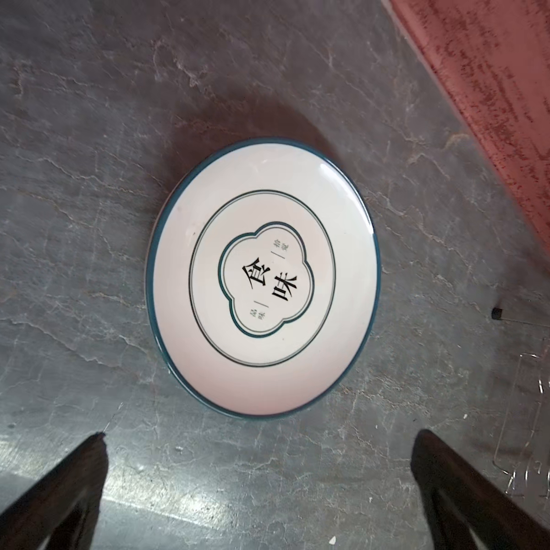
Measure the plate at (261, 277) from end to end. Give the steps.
Physical span ≈ 19.5 cm
Edge pixels: (262, 139), (262, 417)
Apparent span = 417 − 139 = 278 px
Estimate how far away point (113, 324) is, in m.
0.227
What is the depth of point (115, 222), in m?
0.223
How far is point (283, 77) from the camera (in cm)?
27.3
